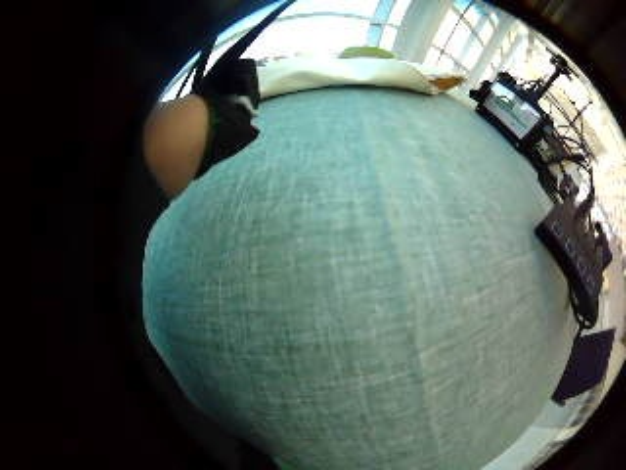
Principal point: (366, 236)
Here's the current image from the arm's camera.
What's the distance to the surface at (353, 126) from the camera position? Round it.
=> I'd say 9 centimetres.
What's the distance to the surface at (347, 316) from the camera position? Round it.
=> I'd say 4 centimetres.
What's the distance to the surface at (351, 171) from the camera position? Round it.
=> I'd say 7 centimetres.
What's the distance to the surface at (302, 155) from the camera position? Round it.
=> I'd say 7 centimetres.
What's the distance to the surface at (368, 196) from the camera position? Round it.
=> I'd say 6 centimetres.
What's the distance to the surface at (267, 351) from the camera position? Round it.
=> I'd say 3 centimetres.
